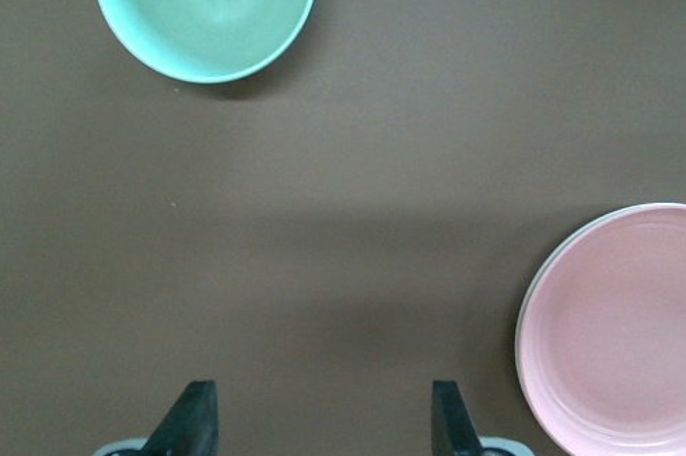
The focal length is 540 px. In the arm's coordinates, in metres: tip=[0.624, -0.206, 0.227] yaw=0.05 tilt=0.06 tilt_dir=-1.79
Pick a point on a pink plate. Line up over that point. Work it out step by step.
Pink plate: pixel (658, 326)
Going straight down, the gripper lands at: (348, 240)
Offset right in the picture: about 0.228 m
Offset up in the picture: about -0.067 m
Picture right, in the arm's axes = (cos(yaw), sin(yaw)) = (cos(0.05), sin(0.05)) = (0.999, 0.050)
Picture up, in the arm's axes = (-sin(yaw), cos(yaw)) = (-0.050, 0.999)
Move = offset right * picture right + offset up * picture up = 0.228 * (0.999, 0.050) + (-0.067) * (-0.050, 0.999) = (0.231, -0.056) m
Target = tip + move = (0.624, -0.206) + (0.231, -0.056) = (0.855, -0.262) m
Length of the move = sqrt(0.231^2 + (-0.056)^2) = 0.238 m
Lined up before moving (within 0.02 m)? 0.238 >= 0.02, so no
